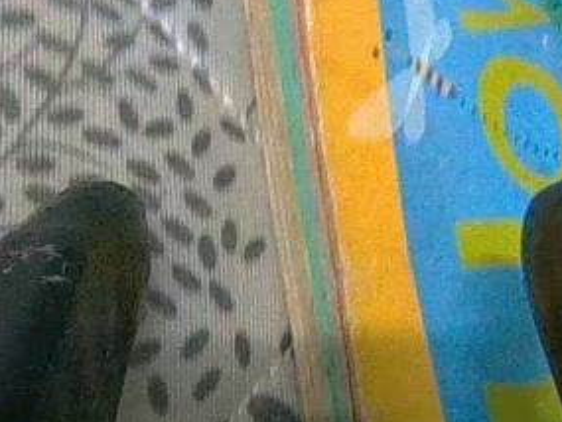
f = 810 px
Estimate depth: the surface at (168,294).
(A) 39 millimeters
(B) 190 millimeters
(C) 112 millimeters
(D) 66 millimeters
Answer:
C
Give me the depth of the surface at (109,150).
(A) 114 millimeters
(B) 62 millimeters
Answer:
A
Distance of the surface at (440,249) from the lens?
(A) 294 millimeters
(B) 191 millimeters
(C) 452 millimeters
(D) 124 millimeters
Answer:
D
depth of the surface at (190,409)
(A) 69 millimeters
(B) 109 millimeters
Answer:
B
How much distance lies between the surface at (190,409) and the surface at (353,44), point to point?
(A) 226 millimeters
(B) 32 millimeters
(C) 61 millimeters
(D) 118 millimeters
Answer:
C
